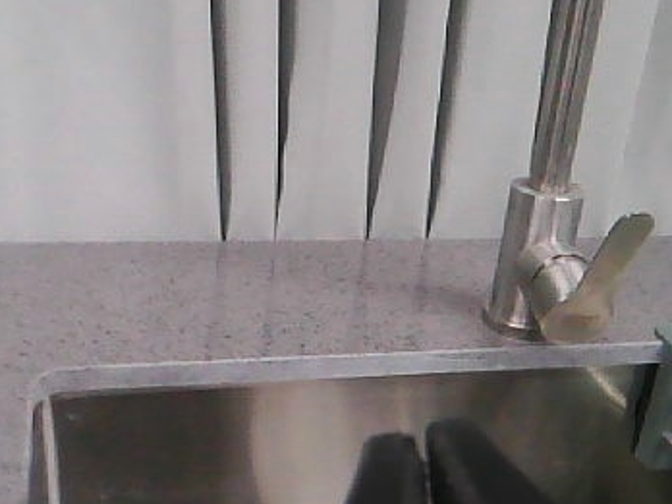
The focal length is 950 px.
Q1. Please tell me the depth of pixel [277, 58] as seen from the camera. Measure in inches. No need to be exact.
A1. I'd say 25 in.

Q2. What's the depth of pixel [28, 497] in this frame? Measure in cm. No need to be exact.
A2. I'd estimate 40 cm.

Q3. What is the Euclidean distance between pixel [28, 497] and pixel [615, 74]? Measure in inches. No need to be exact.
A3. Just about 19 in.

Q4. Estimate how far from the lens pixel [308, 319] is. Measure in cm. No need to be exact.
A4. 58 cm or so.

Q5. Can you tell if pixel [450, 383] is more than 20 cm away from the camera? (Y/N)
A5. Y.

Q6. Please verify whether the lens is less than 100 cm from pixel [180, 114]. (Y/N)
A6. Y.

